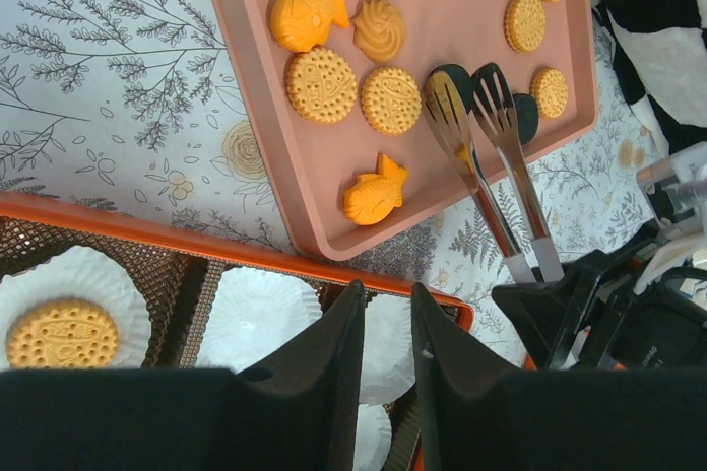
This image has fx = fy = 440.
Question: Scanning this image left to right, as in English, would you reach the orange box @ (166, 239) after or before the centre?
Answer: Before.

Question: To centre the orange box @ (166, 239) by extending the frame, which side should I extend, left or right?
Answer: Left.

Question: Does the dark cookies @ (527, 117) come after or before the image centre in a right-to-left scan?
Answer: Before.

